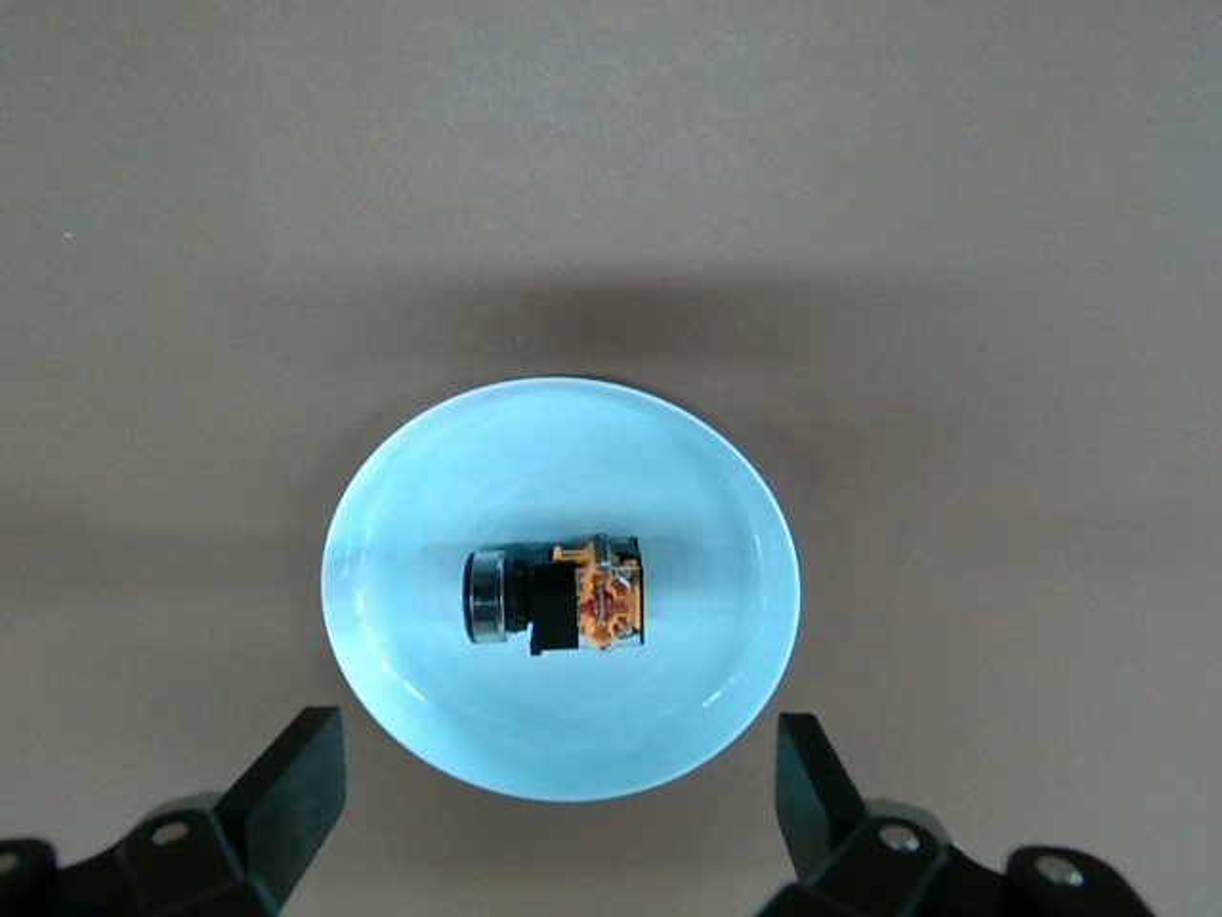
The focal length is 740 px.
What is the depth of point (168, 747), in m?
0.327
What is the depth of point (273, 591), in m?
0.303
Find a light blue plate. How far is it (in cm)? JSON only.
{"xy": [531, 459], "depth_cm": 28.4}
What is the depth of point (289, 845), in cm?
12.4
